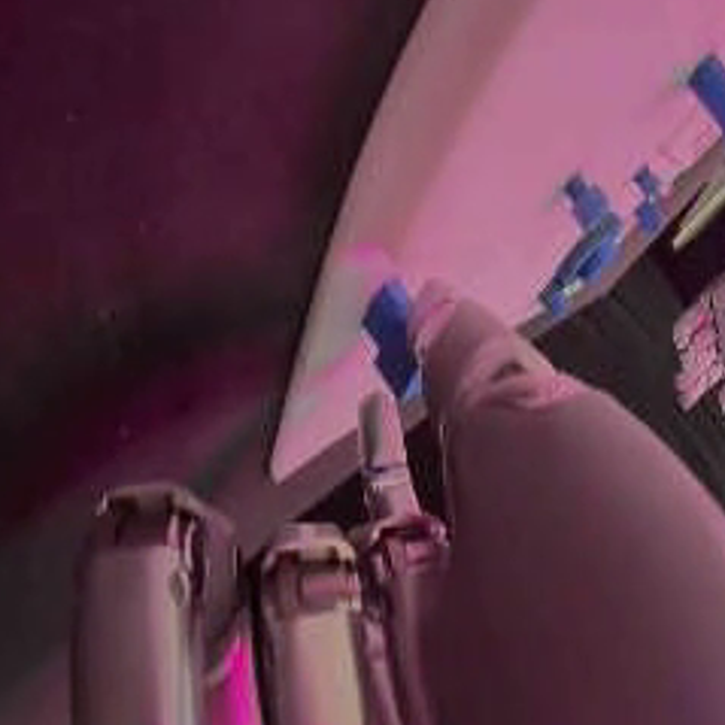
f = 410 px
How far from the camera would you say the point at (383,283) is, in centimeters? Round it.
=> 13 cm
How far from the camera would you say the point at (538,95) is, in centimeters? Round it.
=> 8 cm
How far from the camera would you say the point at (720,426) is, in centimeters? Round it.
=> 120 cm
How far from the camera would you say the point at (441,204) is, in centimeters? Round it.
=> 9 cm
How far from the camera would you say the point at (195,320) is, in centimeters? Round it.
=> 9 cm
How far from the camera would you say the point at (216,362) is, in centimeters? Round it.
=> 11 cm
